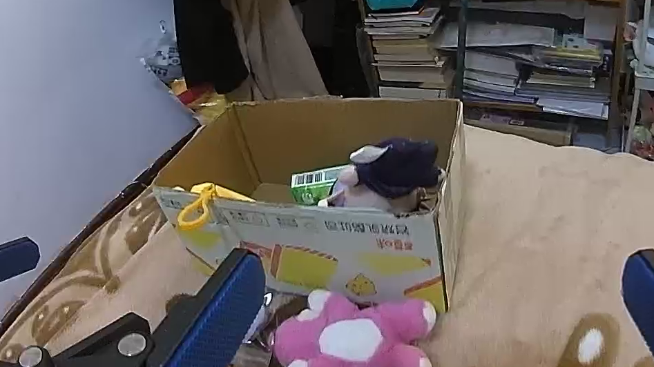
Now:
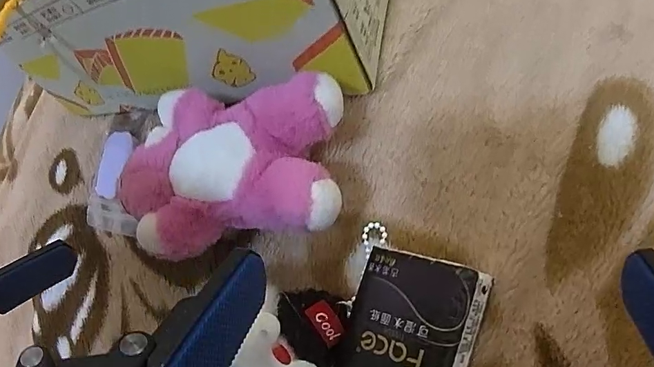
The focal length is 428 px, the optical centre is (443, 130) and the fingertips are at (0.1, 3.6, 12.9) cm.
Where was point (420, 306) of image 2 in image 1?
out of view
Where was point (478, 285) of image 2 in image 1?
out of view
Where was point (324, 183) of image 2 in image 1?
[425, 360]
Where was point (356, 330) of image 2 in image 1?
out of view
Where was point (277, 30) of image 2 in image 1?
[401, 272]
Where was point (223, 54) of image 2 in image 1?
[361, 276]
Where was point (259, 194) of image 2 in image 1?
[386, 361]
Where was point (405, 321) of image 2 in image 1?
out of view
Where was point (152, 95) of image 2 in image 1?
[293, 285]
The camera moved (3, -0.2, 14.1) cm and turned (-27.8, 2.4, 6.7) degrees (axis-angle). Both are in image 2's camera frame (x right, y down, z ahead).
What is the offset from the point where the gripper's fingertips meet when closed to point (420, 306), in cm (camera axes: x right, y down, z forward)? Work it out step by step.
Match in image 1: out of view, so can't triangulate
Estimated depth ≈ 13.7 cm
Right of the camera ≈ -0.8 cm
Down from the camera ≈ 6.0 cm
From the fingertips = (right, down, depth) - fingertips = (-0.8, 6.0, 13.7) - (0.1, 3.6, 12.9) = (-0.9, 2.4, 0.8) cm
Between the fingers? no
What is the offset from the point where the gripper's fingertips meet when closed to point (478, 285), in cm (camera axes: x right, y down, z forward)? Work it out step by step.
Match in image 1: out of view, so can't triangulate
Estimated depth ≈ 13.8 cm
Right of the camera ≈ 1.2 cm
Down from the camera ≈ 5.3 cm
From the fingertips = (right, down, depth) - fingertips = (1.2, 5.3, 13.8) - (0.1, 3.6, 12.9) = (1.1, 1.7, 0.9) cm
Between the fingers? maybe
